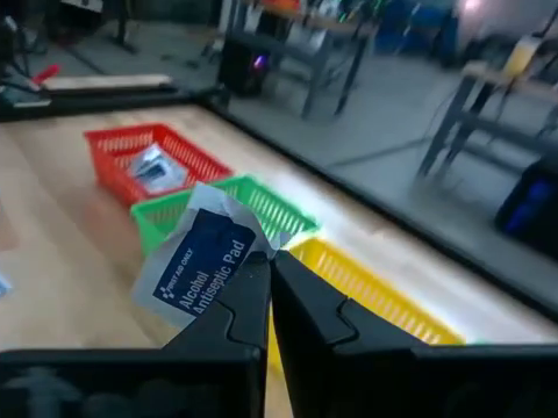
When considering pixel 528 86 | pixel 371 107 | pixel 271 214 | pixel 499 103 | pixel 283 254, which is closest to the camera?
pixel 283 254

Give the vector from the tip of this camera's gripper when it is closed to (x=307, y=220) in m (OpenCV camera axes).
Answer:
(0.028, -0.006, 0.278)

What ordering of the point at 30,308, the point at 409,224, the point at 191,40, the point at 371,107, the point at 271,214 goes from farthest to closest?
the point at 191,40 → the point at 371,107 → the point at 409,224 → the point at 271,214 → the point at 30,308

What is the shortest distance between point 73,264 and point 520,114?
13.309 feet

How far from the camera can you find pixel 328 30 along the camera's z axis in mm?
3394

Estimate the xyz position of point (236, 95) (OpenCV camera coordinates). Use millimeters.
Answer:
(-418, -1100, 3635)

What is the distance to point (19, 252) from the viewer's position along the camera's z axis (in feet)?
1.048

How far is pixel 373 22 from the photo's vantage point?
340.7 centimetres

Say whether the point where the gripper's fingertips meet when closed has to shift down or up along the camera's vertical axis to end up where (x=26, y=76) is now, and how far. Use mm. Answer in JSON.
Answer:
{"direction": "up", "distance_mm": 222}

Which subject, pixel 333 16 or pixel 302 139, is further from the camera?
pixel 333 16

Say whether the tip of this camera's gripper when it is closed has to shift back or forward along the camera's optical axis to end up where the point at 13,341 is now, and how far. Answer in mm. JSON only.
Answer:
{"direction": "forward", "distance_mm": 142}

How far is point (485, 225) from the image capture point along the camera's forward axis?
2.640 metres

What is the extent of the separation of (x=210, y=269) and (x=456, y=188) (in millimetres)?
3251

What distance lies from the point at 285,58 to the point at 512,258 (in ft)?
8.389

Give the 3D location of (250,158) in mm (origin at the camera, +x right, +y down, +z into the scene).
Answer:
(-47, -81, 603)

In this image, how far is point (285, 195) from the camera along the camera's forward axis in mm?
532

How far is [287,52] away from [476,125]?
5.613 ft

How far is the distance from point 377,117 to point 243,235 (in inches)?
165.80

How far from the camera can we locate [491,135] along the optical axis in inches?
107.27

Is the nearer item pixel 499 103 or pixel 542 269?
pixel 542 269

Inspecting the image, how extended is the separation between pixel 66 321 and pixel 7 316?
4.3 cm

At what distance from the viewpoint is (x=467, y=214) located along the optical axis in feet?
8.957

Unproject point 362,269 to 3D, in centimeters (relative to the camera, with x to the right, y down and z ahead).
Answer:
(7.1, 5.3, 33.7)

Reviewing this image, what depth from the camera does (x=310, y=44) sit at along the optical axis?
3.560m

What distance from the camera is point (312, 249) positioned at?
1.178ft

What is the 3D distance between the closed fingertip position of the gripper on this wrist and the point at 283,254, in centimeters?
0.8
